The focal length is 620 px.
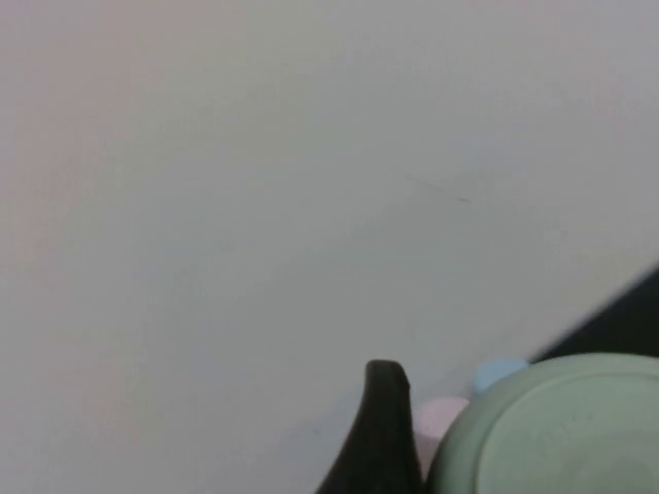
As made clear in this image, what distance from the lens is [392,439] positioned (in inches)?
3.41
